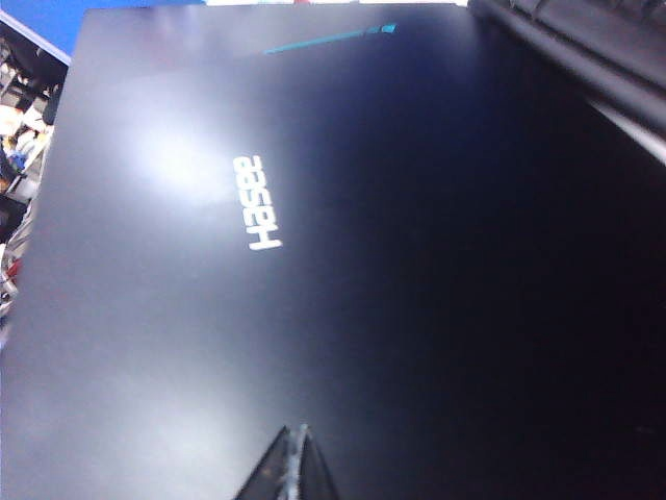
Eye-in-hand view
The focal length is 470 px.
[request] The surface at 570,57 is less than 500 mm from camera, true? Answer yes or no.
[reply] Yes
[request] Distance of the surface at 628,120 from the lens?
[reply] 209 mm
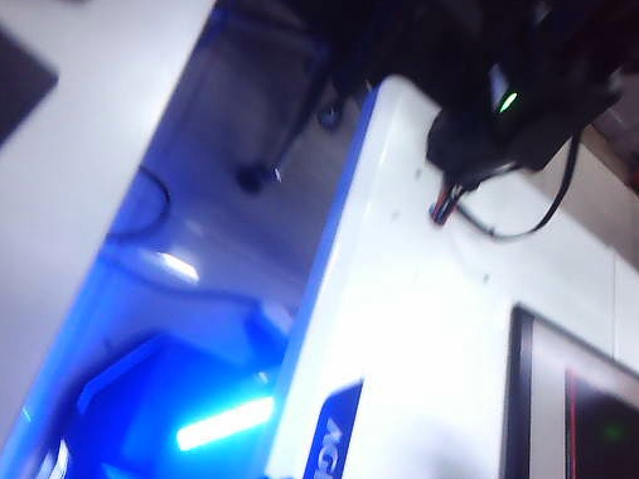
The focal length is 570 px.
[request] The surface at 633,8 is less than 620 mm from camera, true? Answer yes or no.
[reply] Yes
[request] Distance of the surface at 114,97 from the lens?
[reply] 321 mm
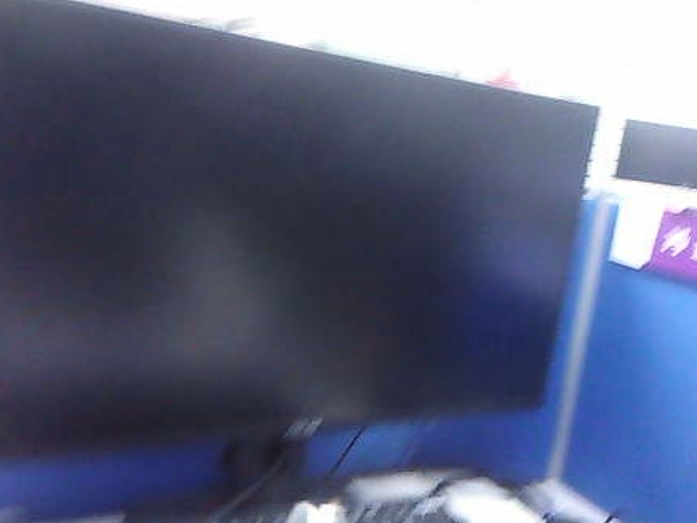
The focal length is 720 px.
[request] The surface at 10,194 is less than 1000 mm from camera, true? Answer yes or no.
[reply] Yes
[request] Distance of the surface at 136,187 from the lens?
[reply] 554 mm
